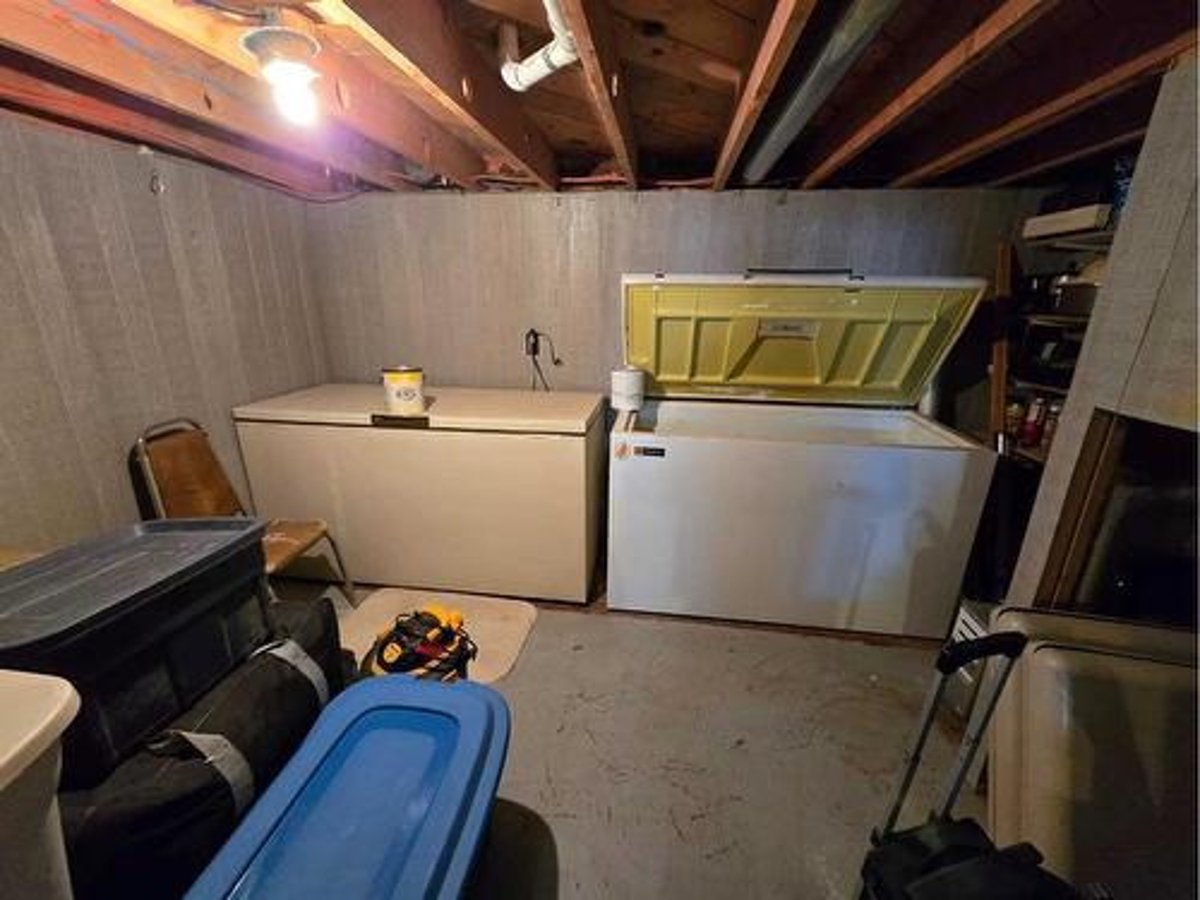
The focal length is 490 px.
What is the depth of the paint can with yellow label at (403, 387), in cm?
212.3
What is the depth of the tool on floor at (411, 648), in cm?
151.9
